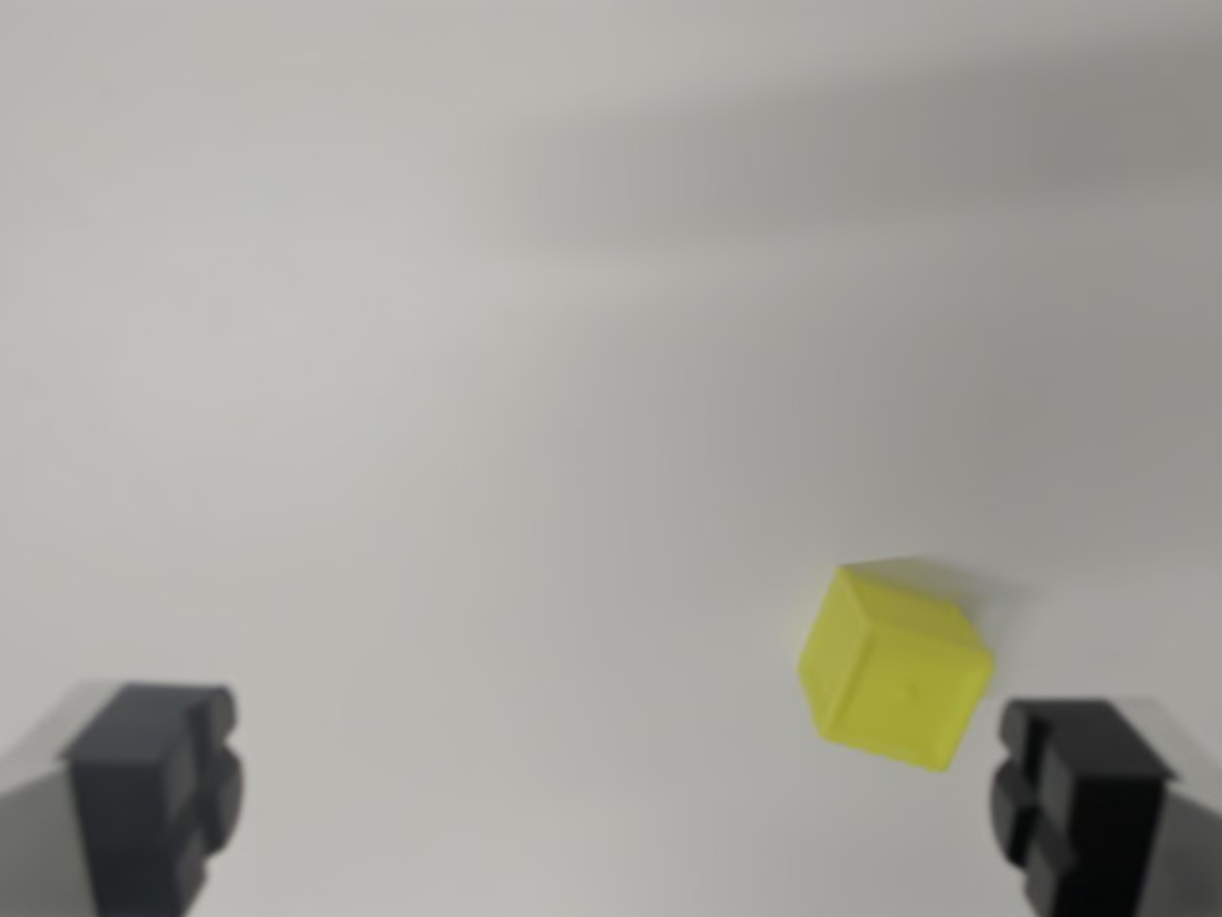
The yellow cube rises 2 in from the table.
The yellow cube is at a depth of 15 in.
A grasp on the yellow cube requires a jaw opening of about 3 in.
